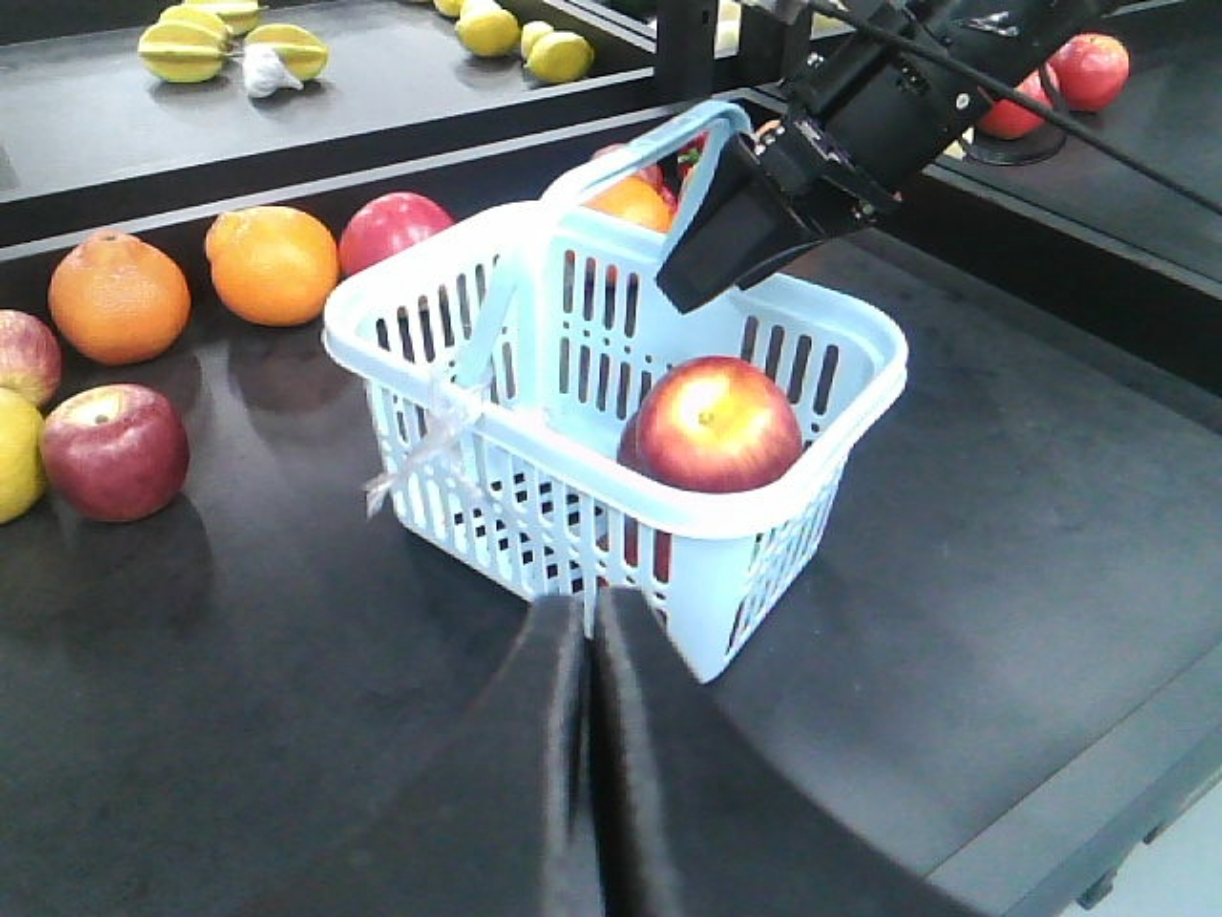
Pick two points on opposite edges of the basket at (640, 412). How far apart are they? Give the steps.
Physical size ≈ 28.6 cm
Edges: (493, 209), (776, 601)
Size in the image = √((776 - 493)² + (601 - 209)²) = 483 px
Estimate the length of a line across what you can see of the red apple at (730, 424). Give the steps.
Physical size ≈ 8.2 cm
Edges: (636, 424), (797, 424)
Size in the image = 797 - 636 = 161 px
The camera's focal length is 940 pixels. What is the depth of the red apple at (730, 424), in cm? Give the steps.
Depth = focal length · physical size / size in the image = 940 · 8.2 / 161 = 47.9 cm
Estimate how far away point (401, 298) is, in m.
0.53
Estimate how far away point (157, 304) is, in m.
0.69
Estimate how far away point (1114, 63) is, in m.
1.14
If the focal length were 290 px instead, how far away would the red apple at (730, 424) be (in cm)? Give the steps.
Depth = focal length · physical size / size in the image = 290 · 8.2 / 161 = 14.8 cm
